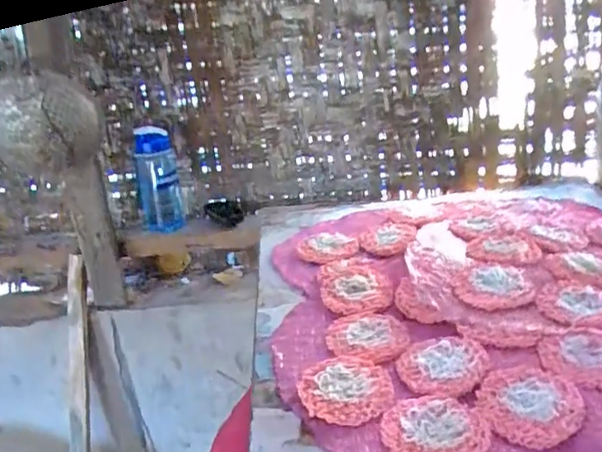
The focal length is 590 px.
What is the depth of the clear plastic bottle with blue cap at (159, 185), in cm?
116.4
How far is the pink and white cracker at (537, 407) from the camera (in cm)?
47.4
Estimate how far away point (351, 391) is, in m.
0.52
